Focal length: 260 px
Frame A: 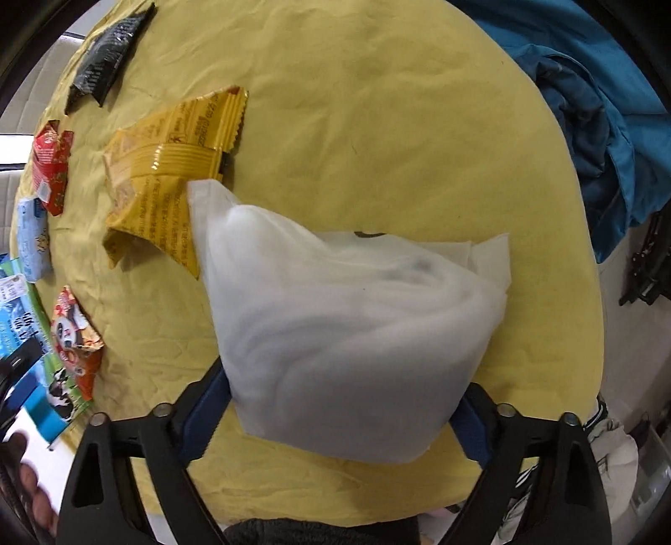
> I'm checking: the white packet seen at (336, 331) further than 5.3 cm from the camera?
Yep
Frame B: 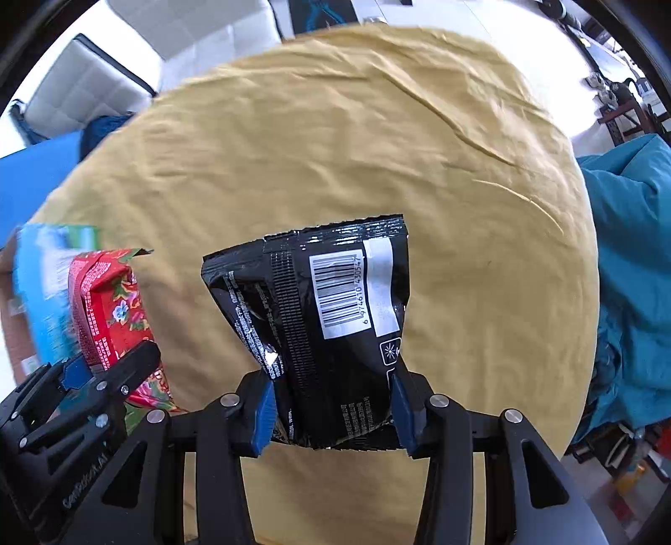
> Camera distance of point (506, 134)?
Approximately 14 cm.
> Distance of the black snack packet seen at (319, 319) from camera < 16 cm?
Yep
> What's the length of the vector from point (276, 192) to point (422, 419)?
Approximately 15 cm.
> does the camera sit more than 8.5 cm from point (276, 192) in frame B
Yep
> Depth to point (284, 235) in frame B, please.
About 9 cm.
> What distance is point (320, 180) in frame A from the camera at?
About 9 cm from the camera.
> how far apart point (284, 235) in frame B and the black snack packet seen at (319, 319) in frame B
Close to 3 cm.
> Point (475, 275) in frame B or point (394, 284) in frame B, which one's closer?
Point (394, 284) in frame B is closer to the camera.
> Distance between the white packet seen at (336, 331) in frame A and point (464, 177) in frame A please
Roughly 8 cm.
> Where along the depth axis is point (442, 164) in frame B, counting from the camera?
Point (442, 164) in frame B sits about 14 cm away.
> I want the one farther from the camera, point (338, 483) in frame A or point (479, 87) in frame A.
Farther: point (338, 483) in frame A
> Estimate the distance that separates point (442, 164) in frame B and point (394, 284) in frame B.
roughly 10 cm
